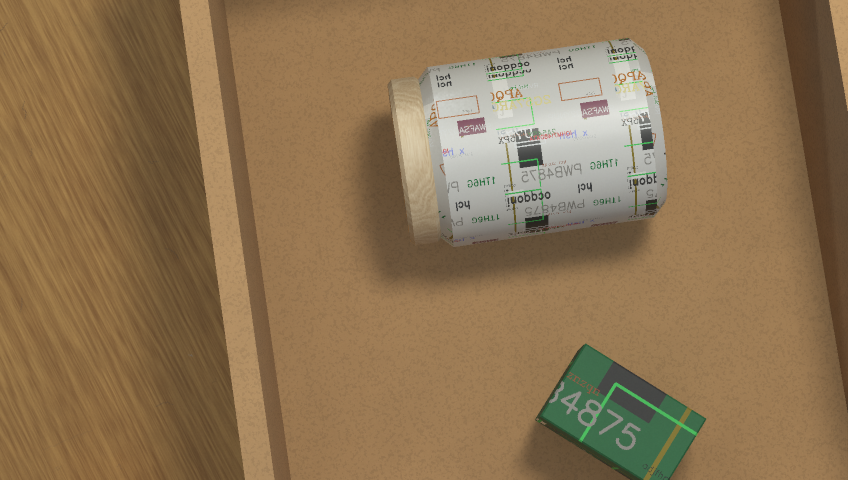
real distance the spot at (510, 135) to the box at (619, 417) ... 141 millimetres
the box at (619, 417) range from camera ... 1036 millimetres
the jar at (529, 143) depth estimate ... 1019 millimetres
depth to the spot at (390, 190) ... 1103 millimetres
the spot at (590, 14) range from camera ... 1113 millimetres
3D distance between the jar at (529, 143) and the spot at (604, 35) ... 117 millimetres
depth of the spot at (124, 55) ... 1116 millimetres
